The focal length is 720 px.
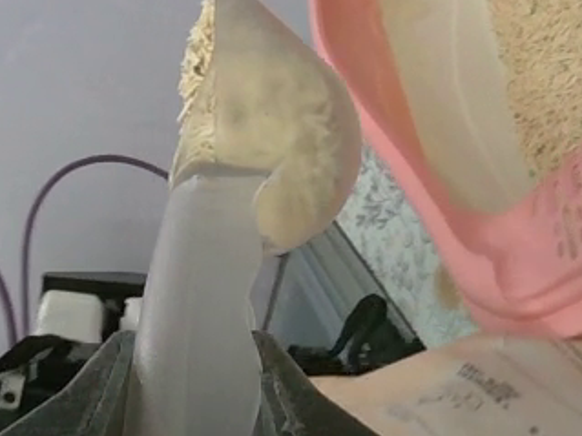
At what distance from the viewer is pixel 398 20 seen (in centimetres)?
50.7

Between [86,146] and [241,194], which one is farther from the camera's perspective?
[86,146]

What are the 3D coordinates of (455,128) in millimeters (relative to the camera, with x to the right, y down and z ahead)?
(99, -54, 457)

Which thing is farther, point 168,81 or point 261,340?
point 168,81

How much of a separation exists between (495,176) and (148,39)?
39.6cm

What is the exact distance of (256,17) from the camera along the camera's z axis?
18.3 cm

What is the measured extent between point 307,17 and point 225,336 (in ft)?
2.110

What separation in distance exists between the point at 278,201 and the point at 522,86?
1.094ft

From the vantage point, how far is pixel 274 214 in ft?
0.546

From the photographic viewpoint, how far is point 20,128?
0.698 metres

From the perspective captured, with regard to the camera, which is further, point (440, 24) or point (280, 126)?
point (440, 24)

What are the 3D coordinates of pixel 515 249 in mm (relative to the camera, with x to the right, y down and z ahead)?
(98, 14, 331)

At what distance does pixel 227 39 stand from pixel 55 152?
588 mm

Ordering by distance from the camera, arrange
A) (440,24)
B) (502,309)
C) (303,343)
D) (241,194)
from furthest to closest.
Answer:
(303,343) → (440,24) → (502,309) → (241,194)

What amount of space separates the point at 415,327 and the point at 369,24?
236mm

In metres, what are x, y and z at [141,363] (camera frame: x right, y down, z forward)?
(-0.026, 0.026, 0.124)

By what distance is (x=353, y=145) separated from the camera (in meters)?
0.180

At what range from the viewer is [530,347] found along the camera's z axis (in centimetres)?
30.4

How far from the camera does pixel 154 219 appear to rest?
78.8 cm

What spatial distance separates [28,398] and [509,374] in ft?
0.864

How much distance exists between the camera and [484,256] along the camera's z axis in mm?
335

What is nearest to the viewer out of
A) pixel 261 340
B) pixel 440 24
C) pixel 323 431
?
pixel 323 431

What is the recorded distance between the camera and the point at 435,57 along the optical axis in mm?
497
